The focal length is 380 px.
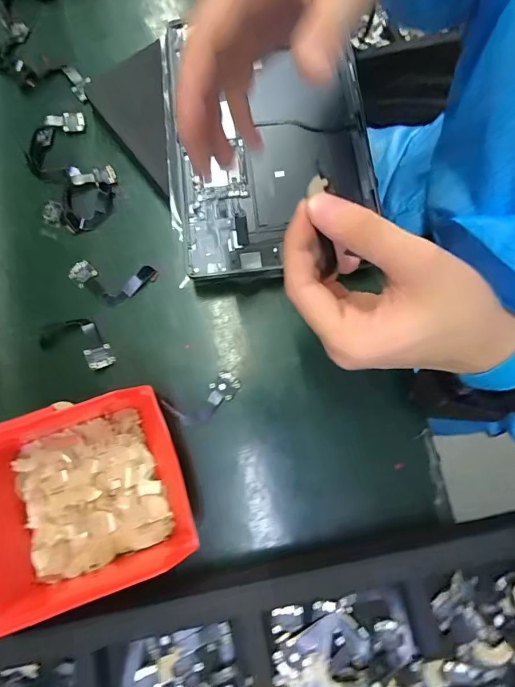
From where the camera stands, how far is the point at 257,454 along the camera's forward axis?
308 millimetres

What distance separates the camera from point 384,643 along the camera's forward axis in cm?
26.8

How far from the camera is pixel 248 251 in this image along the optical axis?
31.5 centimetres

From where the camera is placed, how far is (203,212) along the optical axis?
0.322 m

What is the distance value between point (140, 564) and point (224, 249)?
0.817ft

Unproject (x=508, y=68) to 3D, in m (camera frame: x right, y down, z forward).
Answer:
(0.156, -0.171, 0.233)

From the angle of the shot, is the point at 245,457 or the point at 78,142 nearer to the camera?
the point at 245,457

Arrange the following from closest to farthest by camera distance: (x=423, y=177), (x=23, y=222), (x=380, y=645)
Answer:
(x=380, y=645) → (x=23, y=222) → (x=423, y=177)

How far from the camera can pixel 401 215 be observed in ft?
1.480

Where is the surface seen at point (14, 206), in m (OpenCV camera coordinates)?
(-0.227, -0.127, 0.352)

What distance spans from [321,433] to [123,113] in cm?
35.5

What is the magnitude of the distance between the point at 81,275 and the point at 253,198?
167 mm

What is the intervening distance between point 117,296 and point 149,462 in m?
0.145

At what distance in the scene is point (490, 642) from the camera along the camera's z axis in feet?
0.881

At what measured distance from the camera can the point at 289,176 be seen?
0.332 metres

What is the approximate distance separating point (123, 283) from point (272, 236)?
0.137 meters

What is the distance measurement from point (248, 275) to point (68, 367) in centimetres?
17.4

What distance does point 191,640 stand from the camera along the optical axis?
0.271 meters

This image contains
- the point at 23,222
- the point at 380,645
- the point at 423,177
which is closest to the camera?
the point at 380,645

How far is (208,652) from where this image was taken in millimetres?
269

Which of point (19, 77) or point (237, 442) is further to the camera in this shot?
point (19, 77)

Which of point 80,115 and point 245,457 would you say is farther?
point 80,115

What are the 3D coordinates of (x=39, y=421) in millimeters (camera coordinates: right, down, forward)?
(-145, 52, 250)
